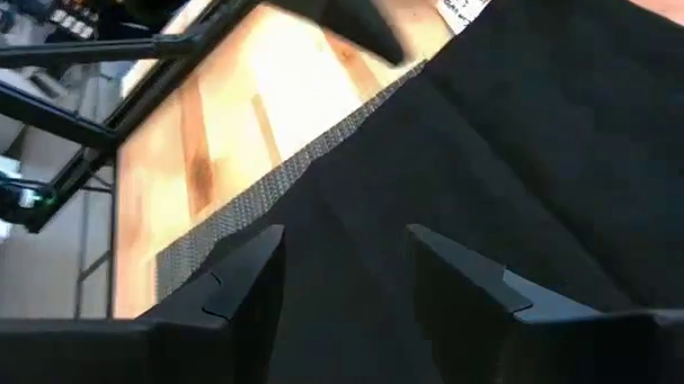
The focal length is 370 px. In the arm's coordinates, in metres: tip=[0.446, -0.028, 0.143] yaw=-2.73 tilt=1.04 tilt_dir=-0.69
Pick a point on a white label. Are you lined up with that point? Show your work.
White label: at (460, 7)
Spot straight below the gripper: (493, 313)
Gap right in the picture ≈ 0.029 m (measured parallel to the ground, though from here the point appears left of the landing spot)
Gap up in the picture ≈ 0.227 m
Picture right, in the arm's axes = (cos(yaw), sin(yaw)) = (cos(-2.73), sin(-2.73)) = (-0.916, -0.400)
Picture up, in the arm's axes = (-sin(yaw), cos(yaw)) = (0.400, -0.916)
Move = gap right × picture right + gap up × picture up = 0.029 × (-0.916, -0.400) + 0.227 × (0.400, -0.916) = (0.064, -0.220) m
New position = tip + move = (0.446, -0.028) + (0.064, -0.220) = (0.510, -0.248) m
Distance to move = √(0.064² + (-0.220)²) = 0.229 m
Lined up (within 0.02 m)? 0.229 ≥ 0.02, so no
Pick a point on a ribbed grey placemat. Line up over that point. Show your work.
Ribbed grey placemat: at (179, 259)
Spot straight below the gripper: (493, 313)
Gap right in the picture ≈ -0.305 m
Gap up in the picture ≈ 0.087 m
Picture right, in the arm's axes = (cos(yaw), sin(yaw)) = (cos(-2.73), sin(-2.73)) = (-0.916, -0.400)
Picture up, in the arm's axes = (-sin(yaw), cos(yaw)) = (0.400, -0.916)
Move = gap right × picture right + gap up × picture up = -0.305 × (-0.916, -0.400) + 0.087 × (0.400, -0.916) = (0.314, 0.042) m
New position = tip + move = (0.446, -0.028) + (0.314, 0.042) = (0.760, 0.014) m
Distance to move = √(0.314² + 0.042²) = 0.317 m
Lined up before moving (within 0.02 m)? 0.317 ≥ 0.02, so no
